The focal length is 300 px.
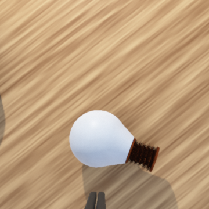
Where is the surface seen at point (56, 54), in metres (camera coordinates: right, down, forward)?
(-0.052, -0.054, 0.330)

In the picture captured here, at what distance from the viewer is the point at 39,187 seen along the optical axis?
317 mm

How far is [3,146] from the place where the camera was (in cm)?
32.6

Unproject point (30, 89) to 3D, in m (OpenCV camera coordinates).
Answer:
(-0.079, -0.016, 0.329)

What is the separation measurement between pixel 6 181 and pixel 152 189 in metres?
0.152

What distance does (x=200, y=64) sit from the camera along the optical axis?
31.0 cm

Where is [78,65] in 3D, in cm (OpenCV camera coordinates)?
(-2.8, -4.2, 32.5)

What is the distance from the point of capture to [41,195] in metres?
0.316

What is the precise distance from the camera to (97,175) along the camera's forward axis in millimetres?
311

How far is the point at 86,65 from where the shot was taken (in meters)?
0.324

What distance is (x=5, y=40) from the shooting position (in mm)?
338

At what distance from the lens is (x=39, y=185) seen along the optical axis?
0.318 metres

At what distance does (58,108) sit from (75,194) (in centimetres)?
9.0

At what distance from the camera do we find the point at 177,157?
0.303 meters
